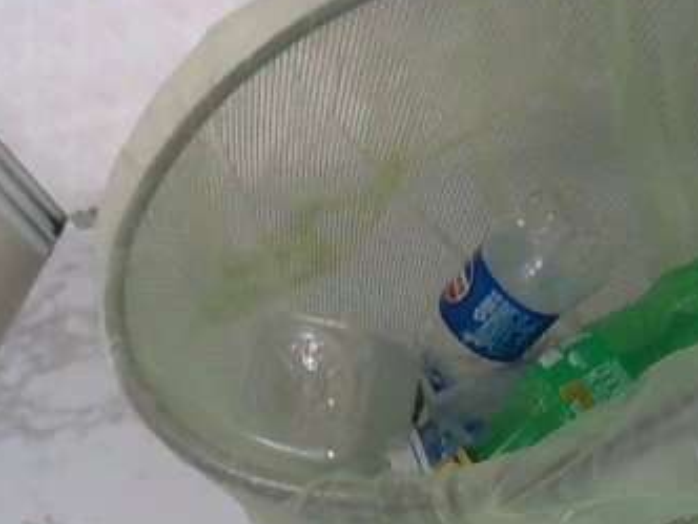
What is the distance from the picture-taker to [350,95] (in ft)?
1.331

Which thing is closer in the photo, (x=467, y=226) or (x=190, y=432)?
(x=190, y=432)

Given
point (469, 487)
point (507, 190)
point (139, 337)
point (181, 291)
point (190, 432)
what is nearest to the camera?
point (469, 487)

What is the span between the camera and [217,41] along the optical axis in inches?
14.81

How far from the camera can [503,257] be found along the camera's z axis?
16.69 inches

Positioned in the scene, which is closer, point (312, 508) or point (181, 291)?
point (312, 508)

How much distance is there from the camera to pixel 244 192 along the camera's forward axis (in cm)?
39.2

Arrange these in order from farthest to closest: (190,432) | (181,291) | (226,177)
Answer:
(226,177), (181,291), (190,432)

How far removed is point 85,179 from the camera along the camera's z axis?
0.879 m

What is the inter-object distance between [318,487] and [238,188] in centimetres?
19.9

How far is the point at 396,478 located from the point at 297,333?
215 millimetres

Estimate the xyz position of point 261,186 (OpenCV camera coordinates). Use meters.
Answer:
(-0.042, -0.036, 0.399)

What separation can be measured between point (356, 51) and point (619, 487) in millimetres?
261

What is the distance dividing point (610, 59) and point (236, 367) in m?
0.212

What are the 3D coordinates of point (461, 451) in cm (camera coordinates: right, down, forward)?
(5.1, 8.6, 37.5)

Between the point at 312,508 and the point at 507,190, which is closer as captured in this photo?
the point at 312,508

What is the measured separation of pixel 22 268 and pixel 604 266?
2.313 feet

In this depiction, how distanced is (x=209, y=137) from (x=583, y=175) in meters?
0.191

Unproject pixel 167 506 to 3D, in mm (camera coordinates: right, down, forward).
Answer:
(-134, 180, 591)

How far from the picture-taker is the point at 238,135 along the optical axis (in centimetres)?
38.4

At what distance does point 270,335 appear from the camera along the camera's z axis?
406mm

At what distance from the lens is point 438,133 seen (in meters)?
0.428

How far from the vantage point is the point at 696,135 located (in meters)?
0.362
